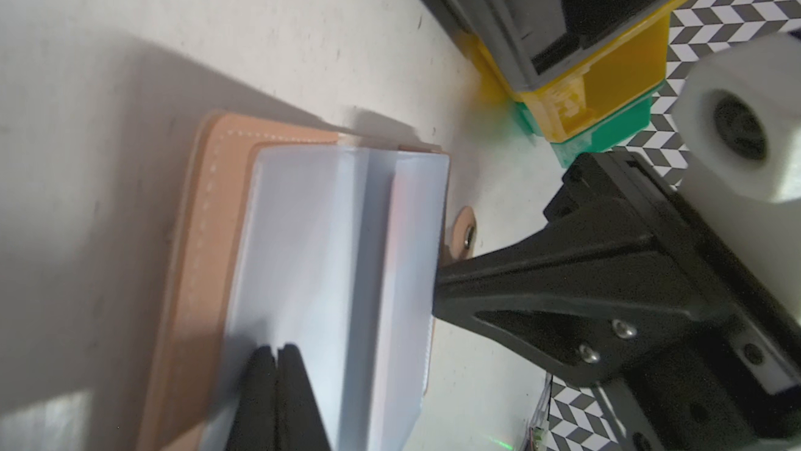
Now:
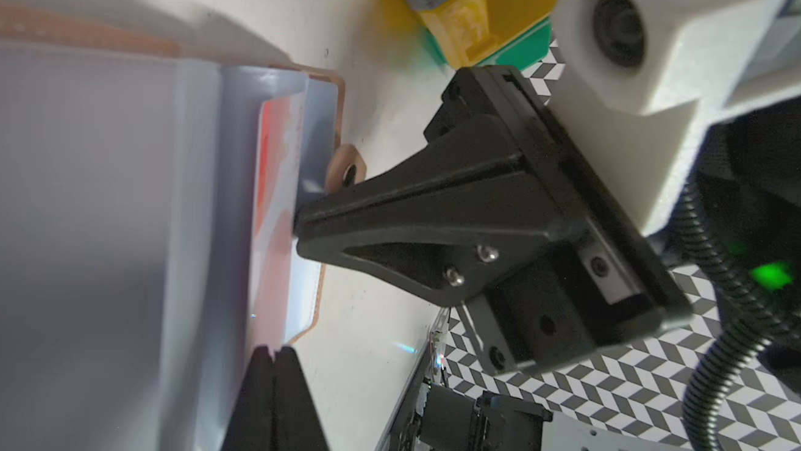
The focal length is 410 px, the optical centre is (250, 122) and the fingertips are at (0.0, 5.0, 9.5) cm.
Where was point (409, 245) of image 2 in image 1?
[542, 314]
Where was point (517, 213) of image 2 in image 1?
[654, 291]
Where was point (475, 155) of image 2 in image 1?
[604, 233]
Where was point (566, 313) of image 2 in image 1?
[719, 401]
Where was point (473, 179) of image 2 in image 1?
[604, 255]
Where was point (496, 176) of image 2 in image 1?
[628, 254]
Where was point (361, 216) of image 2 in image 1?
[493, 282]
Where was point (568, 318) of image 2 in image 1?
[722, 406]
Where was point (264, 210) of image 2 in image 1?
[398, 267]
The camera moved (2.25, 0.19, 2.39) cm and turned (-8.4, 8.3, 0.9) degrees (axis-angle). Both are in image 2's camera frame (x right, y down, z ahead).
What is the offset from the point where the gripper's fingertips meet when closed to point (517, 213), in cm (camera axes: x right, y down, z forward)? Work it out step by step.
In image 1: (654, 291)
Lens distortion: small, but non-square pixels can throw off triangulation
Depth ≈ 13.1 cm
Right of the camera ≈ 8.5 cm
Down from the camera ≈ 2.7 cm
From the fingertips = (right, down, depth) - fingertips = (8.5, 2.7, 13.1) - (0.0, 5.0, 9.5) = (8.5, -2.3, 3.6) cm
Is that point where the fingertips would close? no
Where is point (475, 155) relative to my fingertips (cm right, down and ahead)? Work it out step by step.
In image 1: (604, 233)
Lens distortion: small, but non-square pixels can throw off triangulation
Depth ≈ 14.2 cm
Right of the camera ≈ 7.7 cm
Down from the camera ≈ 1.0 cm
From the fingertips = (right, down, depth) - fingertips = (7.7, 1.0, 14.2) - (0.0, 5.0, 9.5) = (7.7, -4.0, 4.7) cm
Is that point where the fingertips would close? no
